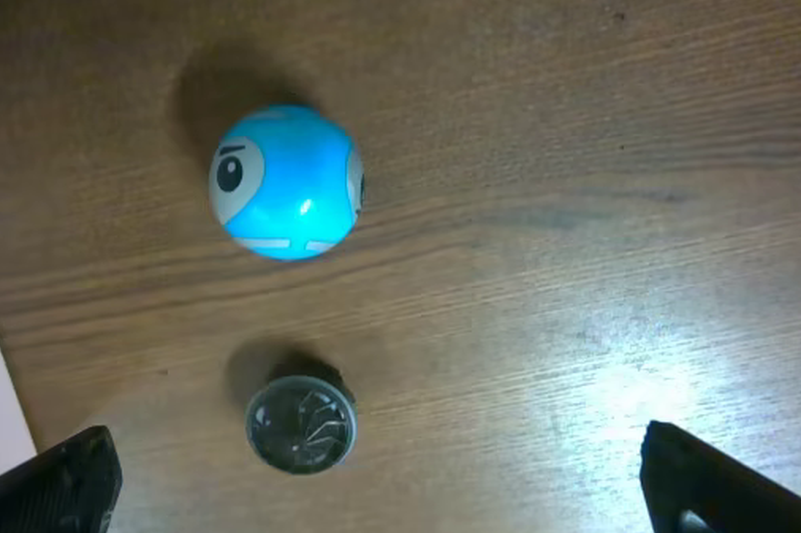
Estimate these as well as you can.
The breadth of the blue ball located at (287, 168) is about two inches.
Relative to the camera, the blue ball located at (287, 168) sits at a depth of seven inches.
